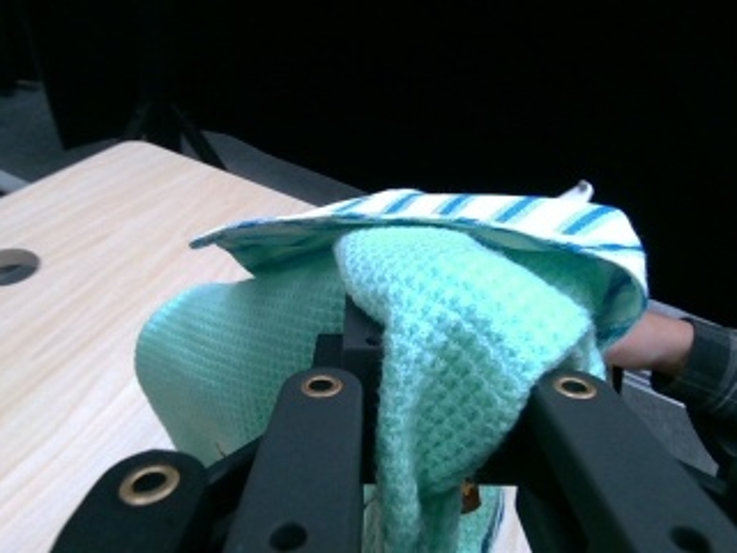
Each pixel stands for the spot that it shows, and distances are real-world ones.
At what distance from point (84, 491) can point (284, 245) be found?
0.257m

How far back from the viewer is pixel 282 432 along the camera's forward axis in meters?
0.063

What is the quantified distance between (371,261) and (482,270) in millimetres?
20

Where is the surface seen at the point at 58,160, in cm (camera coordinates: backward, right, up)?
(-181.1, -112.2, 42.2)

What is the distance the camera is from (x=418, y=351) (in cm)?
7.8

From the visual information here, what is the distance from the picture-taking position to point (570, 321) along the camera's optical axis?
83 millimetres

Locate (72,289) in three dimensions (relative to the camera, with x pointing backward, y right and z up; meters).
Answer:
(-0.414, -0.245, -0.010)

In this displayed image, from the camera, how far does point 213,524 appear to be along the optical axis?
0.207ft

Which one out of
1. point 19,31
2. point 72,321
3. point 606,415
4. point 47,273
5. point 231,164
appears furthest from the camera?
point 19,31

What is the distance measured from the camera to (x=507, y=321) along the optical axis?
0.079m

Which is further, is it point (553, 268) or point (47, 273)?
point (47, 273)

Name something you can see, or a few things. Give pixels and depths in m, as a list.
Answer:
- green cloth (450, 346): 0.078 m

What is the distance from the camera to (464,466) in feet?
0.248

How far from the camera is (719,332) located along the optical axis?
1.311ft

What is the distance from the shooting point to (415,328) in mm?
79

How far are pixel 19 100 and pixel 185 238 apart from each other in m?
2.155

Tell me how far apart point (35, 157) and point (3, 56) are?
624 mm

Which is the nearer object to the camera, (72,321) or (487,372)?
(487,372)
